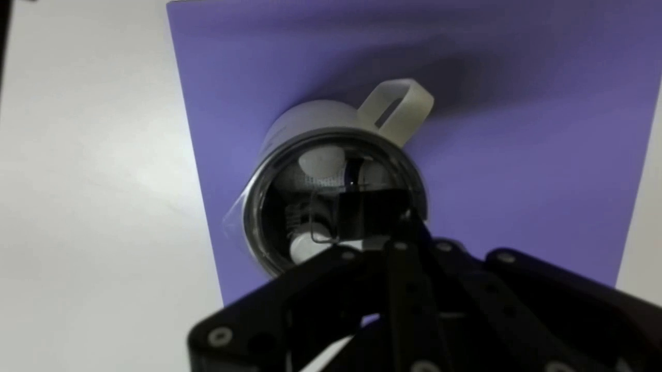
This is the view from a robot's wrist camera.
How far off is the surface at (487,199) from the surface at (498,157)?
Answer:
3.3 cm
dist the surface at (322,183) to the surface at (468,195)?
Answer:
15.2 cm
I'm wondering how far the surface at (404,276) is from the surface at (259,51).
Answer:
18.8 cm
What's the depth to the surface at (498,157)?
Answer:
28.1 cm
